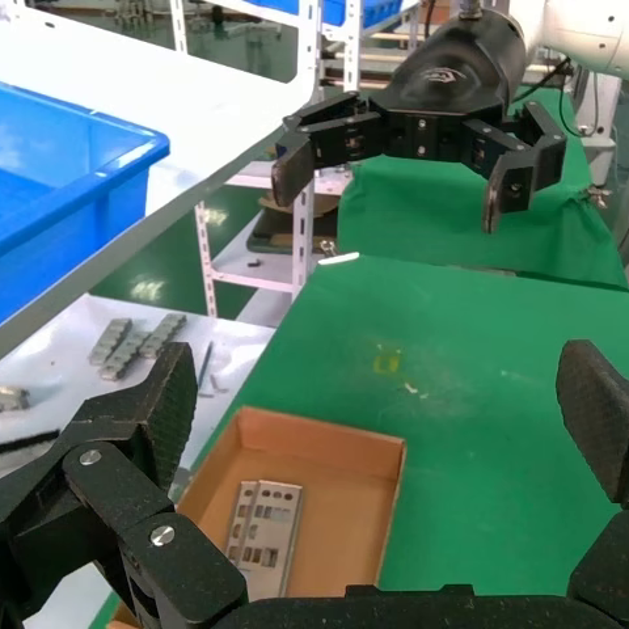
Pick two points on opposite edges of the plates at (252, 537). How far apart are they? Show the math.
Real size ≈ 6.1 cm
Edges: (229, 533), (292, 546)
Size in pixels = √((292 − 229)² + (546 − 533)²) = 64 px
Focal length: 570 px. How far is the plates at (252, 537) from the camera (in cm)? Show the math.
Depth = focal length × real size / size in pixels = 570 × 6.1 / 64 = 54.3 cm
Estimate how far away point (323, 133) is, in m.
0.30
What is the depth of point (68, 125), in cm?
43.6
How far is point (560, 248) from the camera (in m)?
1.36
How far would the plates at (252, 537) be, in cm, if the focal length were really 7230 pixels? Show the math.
Depth = focal length × real size / size in pixels = 7230 × 6.1 / 64 = 689.1 cm
